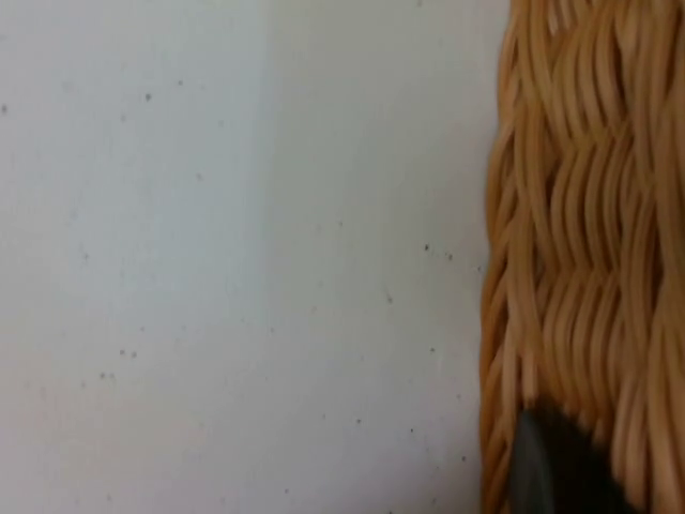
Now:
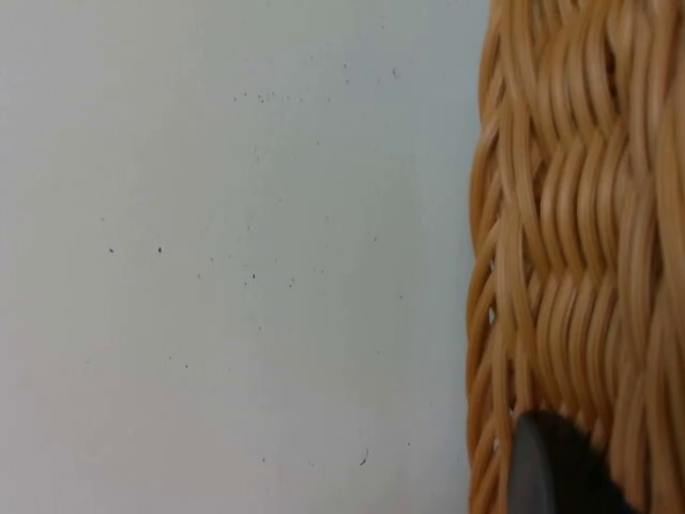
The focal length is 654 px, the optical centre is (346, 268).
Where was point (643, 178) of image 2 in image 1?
moved
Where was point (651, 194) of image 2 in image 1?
moved
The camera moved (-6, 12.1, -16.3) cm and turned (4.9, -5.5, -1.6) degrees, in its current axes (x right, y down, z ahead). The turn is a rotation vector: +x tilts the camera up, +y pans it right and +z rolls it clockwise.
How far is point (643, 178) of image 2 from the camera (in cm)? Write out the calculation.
Same point in image 1: it moved, so can't triangulate
Depth ≈ 9.6 cm
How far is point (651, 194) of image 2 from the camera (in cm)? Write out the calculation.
Same point in image 1: it moved, so can't triangulate
Depth ≈ 9.5 cm
